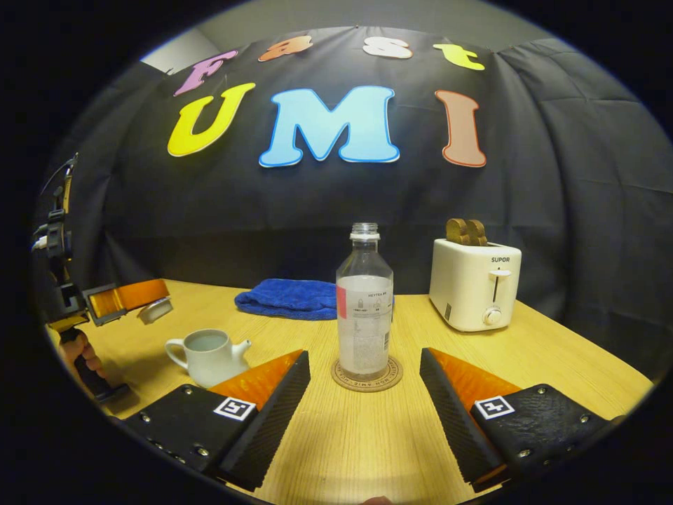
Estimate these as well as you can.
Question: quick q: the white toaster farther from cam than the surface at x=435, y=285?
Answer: No.

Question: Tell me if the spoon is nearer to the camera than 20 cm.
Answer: Not in view.

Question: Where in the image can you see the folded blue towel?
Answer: x=286, y=298

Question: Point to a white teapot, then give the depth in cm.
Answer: x=209, y=356, 18 cm

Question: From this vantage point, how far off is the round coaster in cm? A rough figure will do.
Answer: 22

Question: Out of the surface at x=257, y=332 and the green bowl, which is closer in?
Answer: No green bowl in this image.

